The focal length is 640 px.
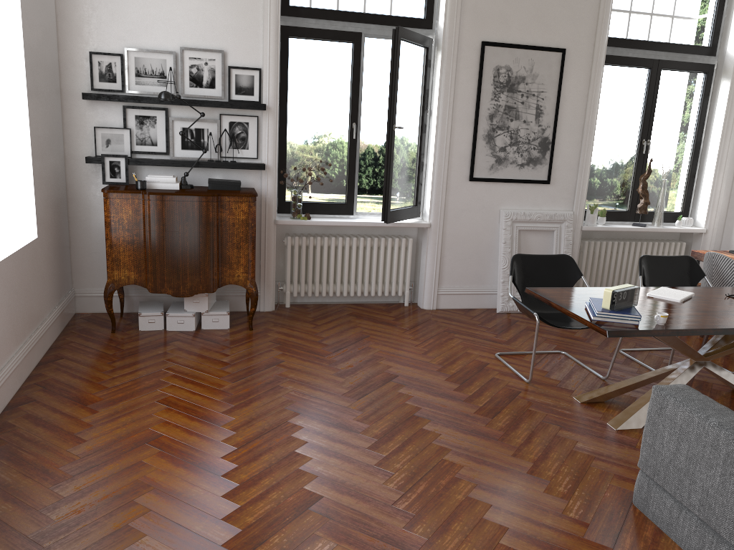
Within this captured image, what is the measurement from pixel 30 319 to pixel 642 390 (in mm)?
4474

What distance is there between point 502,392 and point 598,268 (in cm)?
320

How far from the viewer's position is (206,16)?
5.49 meters

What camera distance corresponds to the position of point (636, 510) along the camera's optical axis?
3.18m

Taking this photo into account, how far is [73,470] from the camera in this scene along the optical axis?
3261mm

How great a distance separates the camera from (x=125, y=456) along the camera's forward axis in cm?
342

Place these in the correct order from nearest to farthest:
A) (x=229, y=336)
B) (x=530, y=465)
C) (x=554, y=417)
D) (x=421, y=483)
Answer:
(x=421, y=483)
(x=530, y=465)
(x=554, y=417)
(x=229, y=336)

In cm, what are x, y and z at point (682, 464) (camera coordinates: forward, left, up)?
(289, -143, -80)

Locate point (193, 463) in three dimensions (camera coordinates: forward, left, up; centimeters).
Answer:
(338, 93, -93)

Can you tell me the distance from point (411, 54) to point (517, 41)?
1.10 m

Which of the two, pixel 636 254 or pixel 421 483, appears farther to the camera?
pixel 636 254

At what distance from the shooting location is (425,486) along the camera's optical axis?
3.29 metres

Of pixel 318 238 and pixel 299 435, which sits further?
pixel 318 238

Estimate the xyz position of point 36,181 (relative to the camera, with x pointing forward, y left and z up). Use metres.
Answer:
(4.65, 2.42, 0.79)

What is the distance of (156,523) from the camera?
2870 mm

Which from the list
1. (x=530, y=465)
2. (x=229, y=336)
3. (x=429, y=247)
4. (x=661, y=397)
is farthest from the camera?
(x=429, y=247)

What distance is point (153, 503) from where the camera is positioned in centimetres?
301

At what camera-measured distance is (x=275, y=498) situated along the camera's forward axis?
311 cm

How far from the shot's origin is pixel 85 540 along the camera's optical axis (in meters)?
2.73

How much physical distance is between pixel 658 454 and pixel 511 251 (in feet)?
12.3

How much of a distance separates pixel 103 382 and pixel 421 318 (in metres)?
3.06

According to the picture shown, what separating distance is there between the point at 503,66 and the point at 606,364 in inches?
118

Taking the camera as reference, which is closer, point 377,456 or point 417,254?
point 377,456
